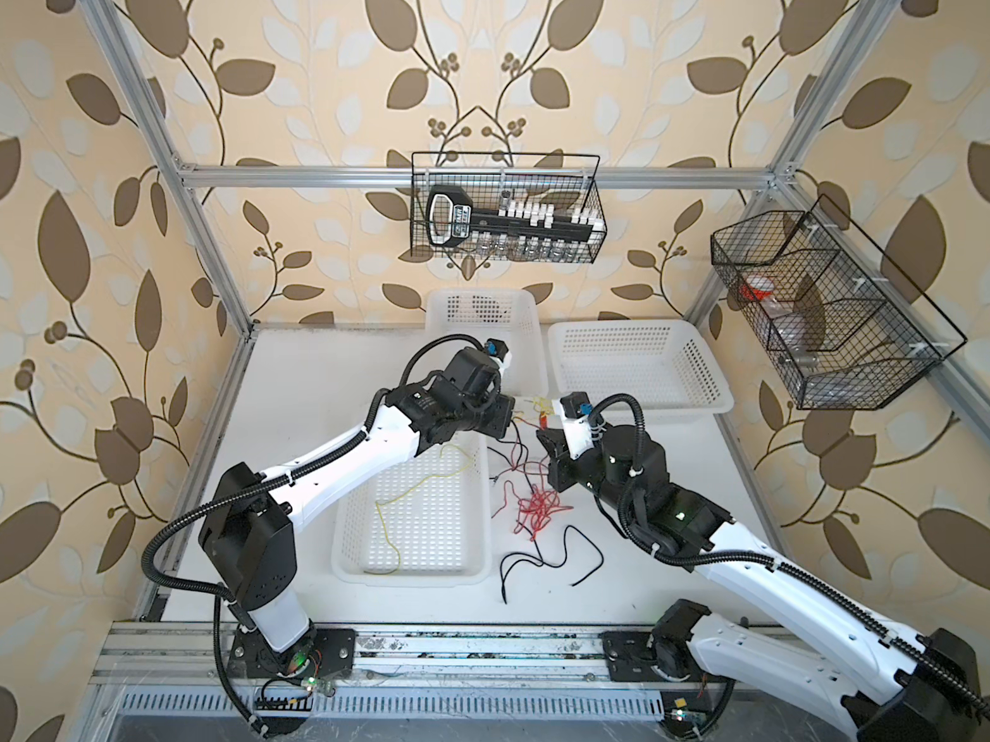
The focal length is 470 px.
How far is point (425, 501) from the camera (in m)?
0.923
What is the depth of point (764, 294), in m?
0.824
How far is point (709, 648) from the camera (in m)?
0.611
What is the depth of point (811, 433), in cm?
87.4
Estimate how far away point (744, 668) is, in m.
0.566
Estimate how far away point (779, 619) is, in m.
0.479
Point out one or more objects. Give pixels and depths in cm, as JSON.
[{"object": "yellow cable", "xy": [458, 471], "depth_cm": 94.9}, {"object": "aluminium base rail", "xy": [532, 656], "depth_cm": 76.3}, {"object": "red item in wire basket", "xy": [760, 295], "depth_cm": 82.5}]
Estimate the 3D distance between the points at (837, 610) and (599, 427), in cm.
29.2
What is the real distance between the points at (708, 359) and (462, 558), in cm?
68.9
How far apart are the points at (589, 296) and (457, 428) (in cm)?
73.0
